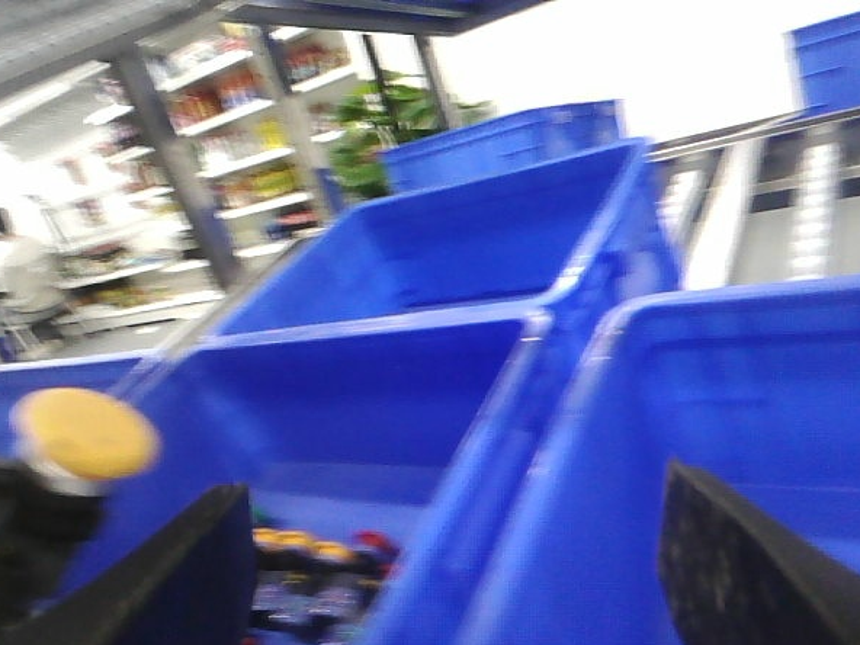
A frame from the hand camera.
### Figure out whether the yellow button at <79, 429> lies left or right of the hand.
left

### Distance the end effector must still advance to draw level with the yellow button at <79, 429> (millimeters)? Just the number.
98

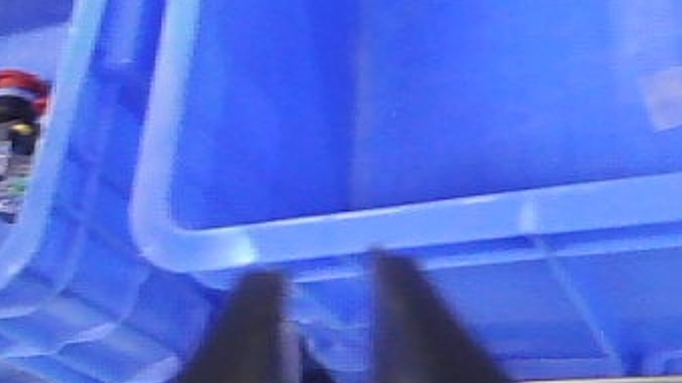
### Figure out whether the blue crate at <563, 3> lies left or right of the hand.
right

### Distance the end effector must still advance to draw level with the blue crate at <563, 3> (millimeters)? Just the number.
413

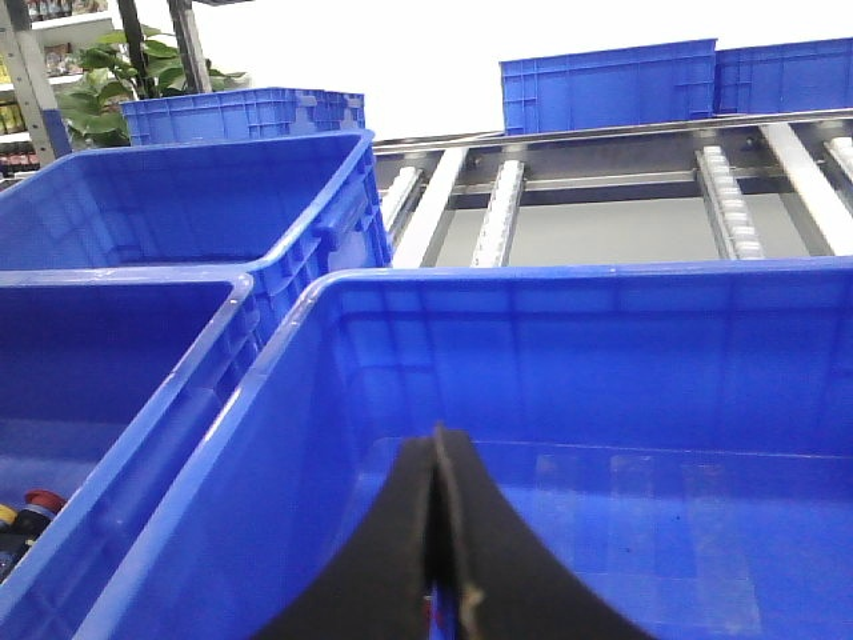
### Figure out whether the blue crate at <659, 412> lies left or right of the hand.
right

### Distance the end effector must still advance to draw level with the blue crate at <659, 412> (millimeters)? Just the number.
326

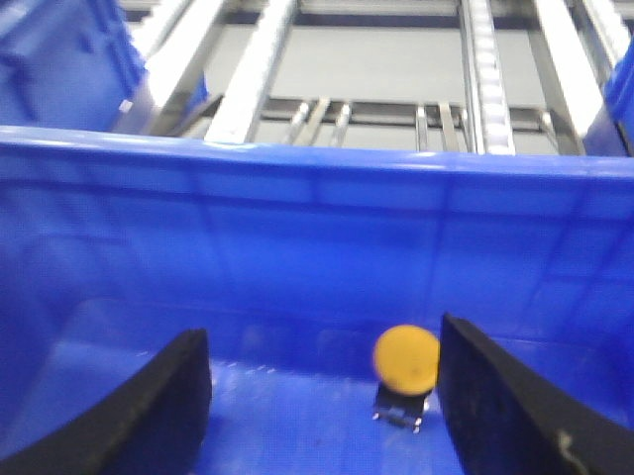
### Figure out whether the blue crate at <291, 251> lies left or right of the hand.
left

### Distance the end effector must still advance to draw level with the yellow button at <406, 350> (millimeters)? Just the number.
129

